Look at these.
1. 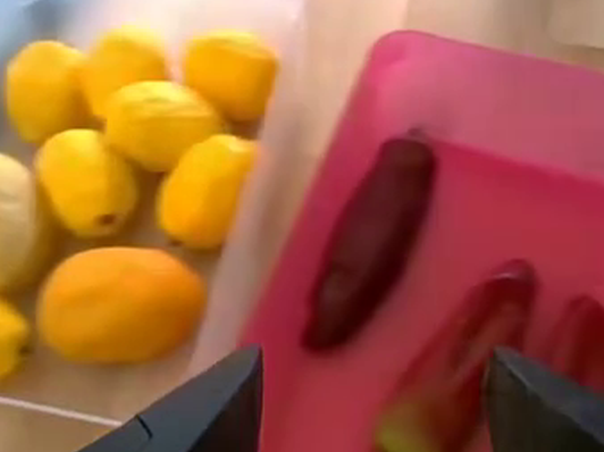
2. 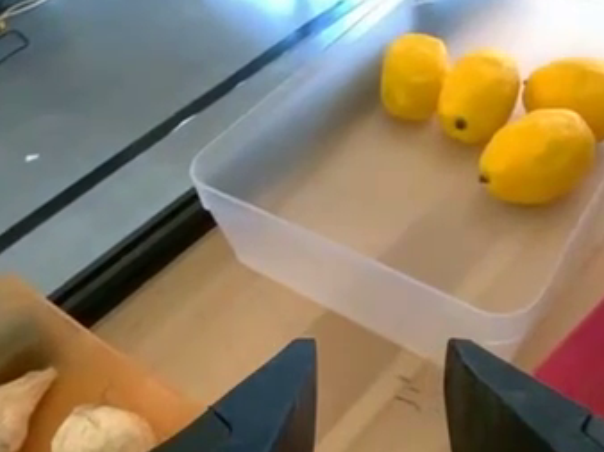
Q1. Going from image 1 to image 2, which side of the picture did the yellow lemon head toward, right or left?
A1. right

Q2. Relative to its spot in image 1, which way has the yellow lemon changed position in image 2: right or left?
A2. right

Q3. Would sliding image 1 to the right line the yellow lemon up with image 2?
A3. yes

